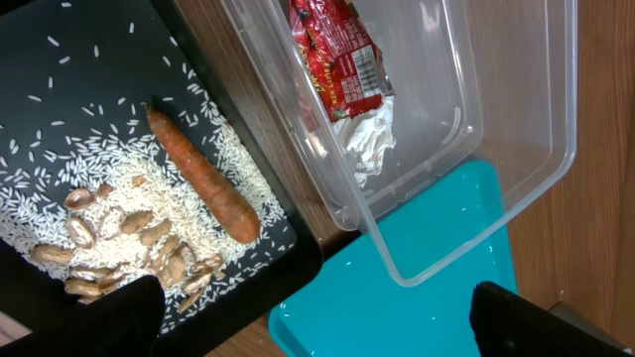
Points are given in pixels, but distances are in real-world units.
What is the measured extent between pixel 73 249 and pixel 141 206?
0.06 meters

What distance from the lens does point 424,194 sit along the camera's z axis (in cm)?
34.9

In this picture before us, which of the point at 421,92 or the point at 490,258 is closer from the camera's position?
the point at 421,92

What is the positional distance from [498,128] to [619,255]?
52.0 cm

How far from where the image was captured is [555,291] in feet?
1.85

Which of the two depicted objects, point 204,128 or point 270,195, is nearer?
point 204,128

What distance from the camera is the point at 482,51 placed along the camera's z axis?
29.3 centimetres

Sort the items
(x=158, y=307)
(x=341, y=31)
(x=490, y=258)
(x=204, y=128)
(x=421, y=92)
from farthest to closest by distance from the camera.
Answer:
(x=490, y=258)
(x=421, y=92)
(x=204, y=128)
(x=341, y=31)
(x=158, y=307)

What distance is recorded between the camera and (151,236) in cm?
24.6

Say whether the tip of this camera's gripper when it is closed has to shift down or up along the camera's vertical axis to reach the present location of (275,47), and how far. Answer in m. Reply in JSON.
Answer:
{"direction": "up", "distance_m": 0.126}

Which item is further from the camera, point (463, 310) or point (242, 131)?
point (463, 310)

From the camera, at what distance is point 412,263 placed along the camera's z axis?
1.262 ft

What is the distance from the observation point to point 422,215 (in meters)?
0.36

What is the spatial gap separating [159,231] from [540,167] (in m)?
0.32

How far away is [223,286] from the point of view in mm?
294

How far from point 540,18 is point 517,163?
0.406 feet

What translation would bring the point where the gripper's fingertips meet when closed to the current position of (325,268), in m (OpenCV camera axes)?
(0.009, 0.058, 0.239)

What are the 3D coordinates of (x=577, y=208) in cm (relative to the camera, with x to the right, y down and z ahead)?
(40.7, 4.5, 50.0)

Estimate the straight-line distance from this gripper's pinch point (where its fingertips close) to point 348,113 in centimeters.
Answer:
16.4

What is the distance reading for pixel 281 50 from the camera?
19.7 cm

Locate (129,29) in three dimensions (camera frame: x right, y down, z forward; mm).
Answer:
(-120, -96, 203)

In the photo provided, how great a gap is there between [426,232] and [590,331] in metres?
0.42

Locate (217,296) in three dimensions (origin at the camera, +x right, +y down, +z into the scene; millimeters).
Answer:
(-93, 107, 295)

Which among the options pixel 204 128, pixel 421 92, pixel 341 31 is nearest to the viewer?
pixel 341 31

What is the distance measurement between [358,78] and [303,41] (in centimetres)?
4.6

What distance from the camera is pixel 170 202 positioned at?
247 mm

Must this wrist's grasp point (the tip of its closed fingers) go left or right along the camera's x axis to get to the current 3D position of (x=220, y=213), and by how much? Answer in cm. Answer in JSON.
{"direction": "left", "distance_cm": 7.4}
